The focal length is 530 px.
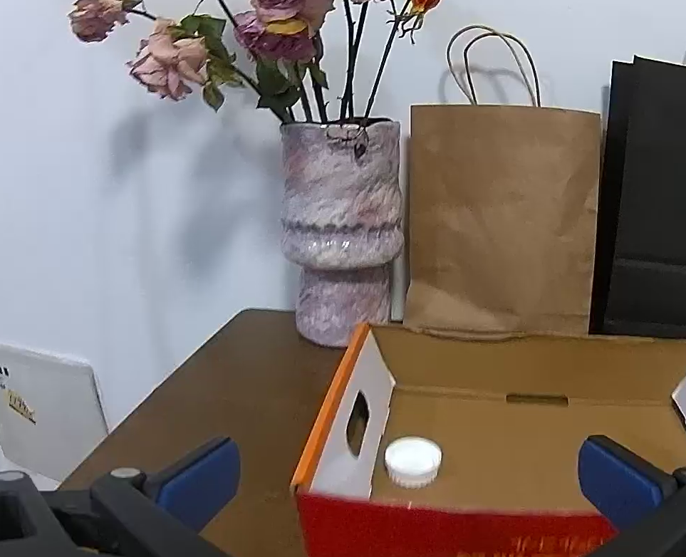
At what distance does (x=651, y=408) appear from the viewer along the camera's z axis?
1.427ft

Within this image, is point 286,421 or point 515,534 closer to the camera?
point 515,534

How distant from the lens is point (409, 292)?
60.7 centimetres

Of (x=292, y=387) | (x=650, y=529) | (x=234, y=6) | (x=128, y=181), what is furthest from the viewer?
(x=128, y=181)

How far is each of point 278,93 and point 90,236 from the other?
0.46 meters

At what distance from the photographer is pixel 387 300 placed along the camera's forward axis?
60.9 centimetres

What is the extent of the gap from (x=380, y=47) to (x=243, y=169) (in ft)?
0.77

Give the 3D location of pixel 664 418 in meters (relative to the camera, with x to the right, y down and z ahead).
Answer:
(0.296, 0.129, 0.416)

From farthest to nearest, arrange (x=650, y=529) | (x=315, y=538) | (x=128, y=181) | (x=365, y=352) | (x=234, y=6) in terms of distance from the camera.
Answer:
(x=128, y=181)
(x=234, y=6)
(x=365, y=352)
(x=315, y=538)
(x=650, y=529)

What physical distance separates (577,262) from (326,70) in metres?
0.36

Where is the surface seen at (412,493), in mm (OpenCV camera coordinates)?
(47, 154, 356)

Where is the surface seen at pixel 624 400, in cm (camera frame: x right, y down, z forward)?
(26.6, 11.5, 44.7)

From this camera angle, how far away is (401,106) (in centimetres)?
59.8

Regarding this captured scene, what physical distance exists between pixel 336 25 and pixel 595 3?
0.30 metres

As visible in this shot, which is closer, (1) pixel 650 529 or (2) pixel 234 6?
(1) pixel 650 529

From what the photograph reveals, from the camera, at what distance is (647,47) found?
489 millimetres

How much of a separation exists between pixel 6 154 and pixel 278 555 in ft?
2.78

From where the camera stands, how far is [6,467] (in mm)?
1108

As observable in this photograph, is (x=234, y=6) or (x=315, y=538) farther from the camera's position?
(x=234, y=6)

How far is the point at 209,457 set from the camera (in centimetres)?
12.2

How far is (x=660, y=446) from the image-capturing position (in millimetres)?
378

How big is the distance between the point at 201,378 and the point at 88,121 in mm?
467

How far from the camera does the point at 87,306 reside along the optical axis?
838 millimetres
